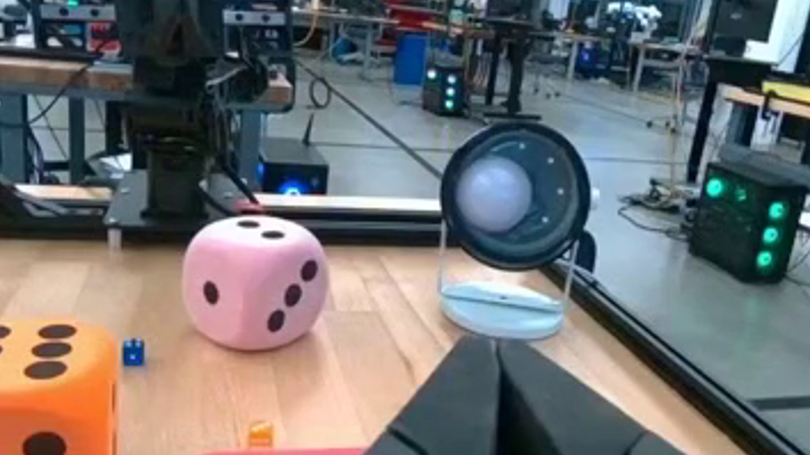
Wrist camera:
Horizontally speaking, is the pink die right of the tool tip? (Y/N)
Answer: N
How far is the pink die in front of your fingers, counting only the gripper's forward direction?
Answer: 14.8 in
